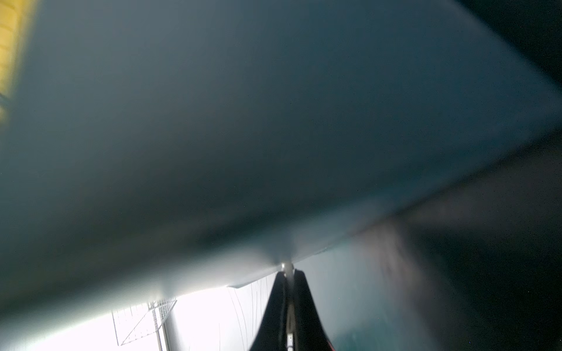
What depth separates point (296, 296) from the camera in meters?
0.078

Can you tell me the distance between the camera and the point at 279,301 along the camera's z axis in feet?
0.249

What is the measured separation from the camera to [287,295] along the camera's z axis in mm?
79

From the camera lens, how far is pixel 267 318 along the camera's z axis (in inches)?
2.73
